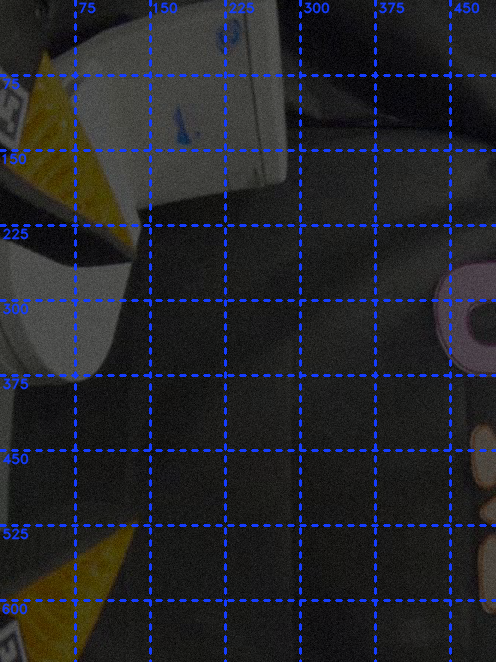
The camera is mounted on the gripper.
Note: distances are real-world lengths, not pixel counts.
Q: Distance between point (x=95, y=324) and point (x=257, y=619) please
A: About 0.586 m.
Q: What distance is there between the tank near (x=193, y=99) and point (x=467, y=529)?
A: I'd say 0.885 m.
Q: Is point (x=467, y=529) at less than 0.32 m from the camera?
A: No.
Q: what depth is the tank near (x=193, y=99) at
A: It's 0.703 m away.
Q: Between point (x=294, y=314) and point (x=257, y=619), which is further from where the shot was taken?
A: It's point (x=294, y=314).
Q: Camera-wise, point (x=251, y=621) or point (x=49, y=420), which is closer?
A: It looks like point (x=251, y=621) is nearer.
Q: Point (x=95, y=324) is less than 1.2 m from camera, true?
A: Yes.
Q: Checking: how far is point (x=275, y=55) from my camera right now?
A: 0.659 m from the camera.
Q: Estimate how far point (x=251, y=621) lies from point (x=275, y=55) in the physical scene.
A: They're about 0.939 m apart.
